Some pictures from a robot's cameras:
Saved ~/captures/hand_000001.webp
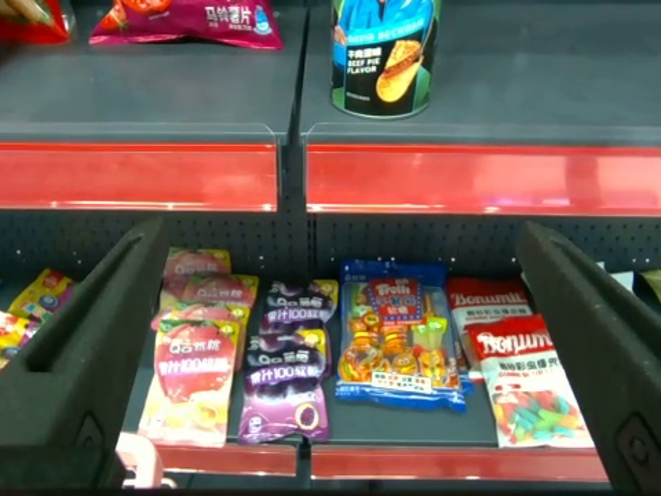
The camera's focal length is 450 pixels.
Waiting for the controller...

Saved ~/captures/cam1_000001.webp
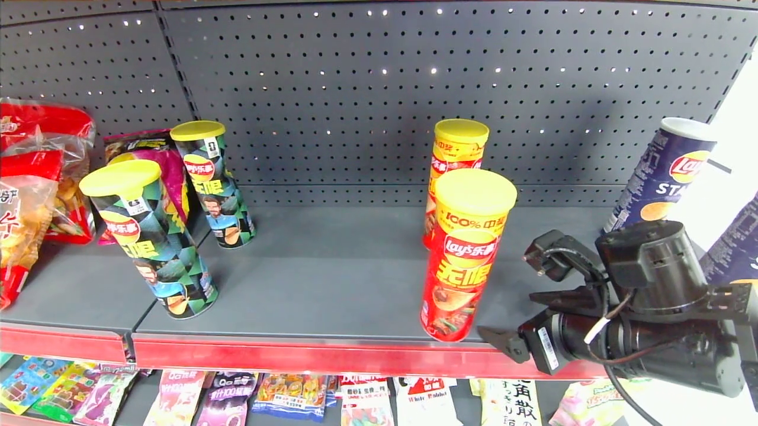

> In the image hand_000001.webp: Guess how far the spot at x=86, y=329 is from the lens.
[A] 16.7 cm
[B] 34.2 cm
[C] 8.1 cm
C
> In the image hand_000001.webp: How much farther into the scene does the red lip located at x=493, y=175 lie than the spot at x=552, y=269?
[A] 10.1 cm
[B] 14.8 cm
B
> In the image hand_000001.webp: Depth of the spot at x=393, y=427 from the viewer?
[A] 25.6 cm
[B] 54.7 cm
B
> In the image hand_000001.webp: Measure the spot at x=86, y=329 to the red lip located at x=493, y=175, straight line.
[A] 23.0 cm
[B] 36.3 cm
A
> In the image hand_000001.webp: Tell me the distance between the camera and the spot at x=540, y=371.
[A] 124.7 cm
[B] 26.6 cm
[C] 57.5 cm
C
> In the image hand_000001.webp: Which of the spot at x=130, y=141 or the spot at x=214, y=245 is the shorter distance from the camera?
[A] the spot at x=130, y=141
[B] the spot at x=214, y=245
A
